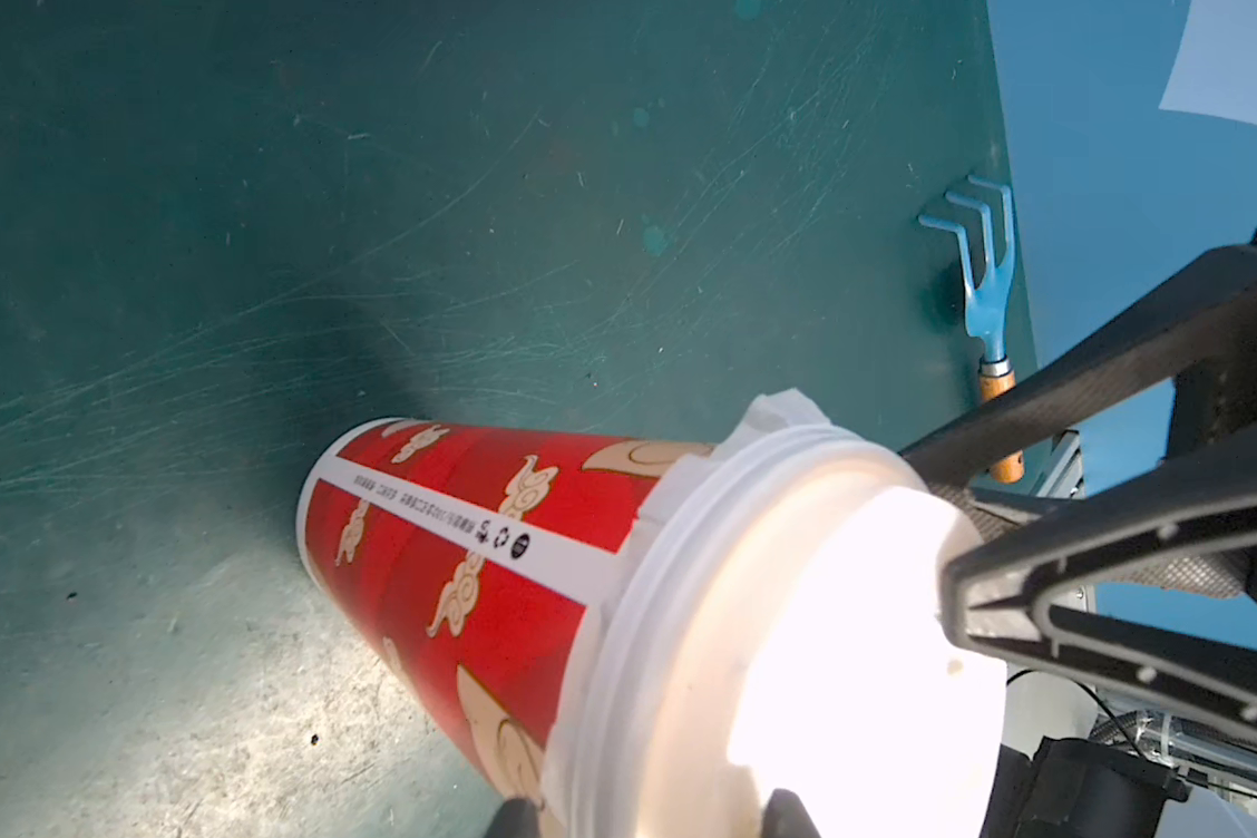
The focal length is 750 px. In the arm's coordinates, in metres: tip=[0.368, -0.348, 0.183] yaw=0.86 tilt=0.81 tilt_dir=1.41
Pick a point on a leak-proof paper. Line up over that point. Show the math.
Leak-proof paper: pixel (778, 412)
Where the gripper would land: (647, 803)
Gap right in the image ~ 0.034 m
Gap up in the image ~ 0.043 m
Image right, in the arm's axes = (cos(yaw), sin(yaw)) = (cos(0.86), sin(0.86)) = (0.652, 0.758)
Image up, in the arm's axes = (-sin(yaw), cos(yaw)) = (-0.758, 0.652)
Move = gap right * image right + gap up * image up = 0.034 * (0.652, 0.758) + 0.043 * (-0.758, 0.652) = (-0.010, 0.054) m
New position = tip + move = (0.368, -0.348) + (-0.010, 0.054) = (0.358, -0.294) m
Distance to move = sqrt((-0.010)**2 + 0.054**2) = 0.055 m
Already lined up (within 0.02 m)? 0.055 >= 0.02, so no
